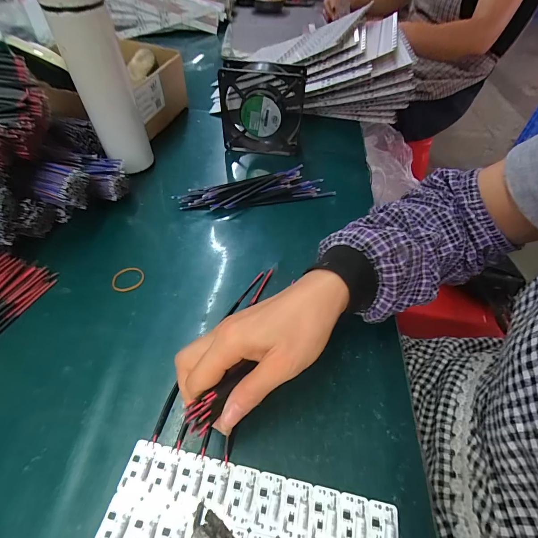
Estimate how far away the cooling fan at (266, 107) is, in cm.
48.2
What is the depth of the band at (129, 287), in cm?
35.0
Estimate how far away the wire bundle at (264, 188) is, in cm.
44.8
